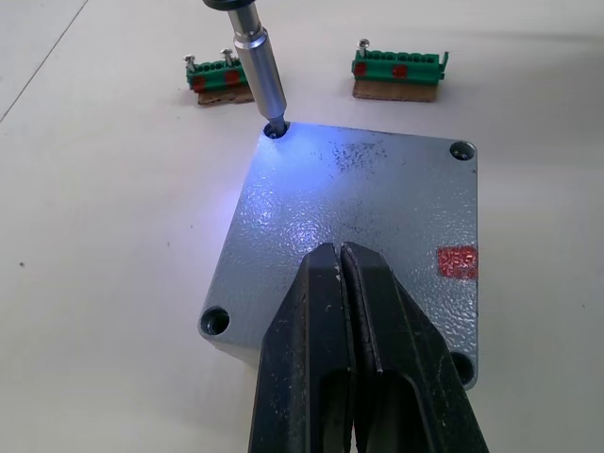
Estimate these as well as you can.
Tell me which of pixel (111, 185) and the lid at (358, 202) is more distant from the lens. pixel (111, 185)
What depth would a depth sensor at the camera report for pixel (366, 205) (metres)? 0.111 m
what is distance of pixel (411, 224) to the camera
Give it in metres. 0.107 m
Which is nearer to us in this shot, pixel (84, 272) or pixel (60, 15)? pixel (84, 272)
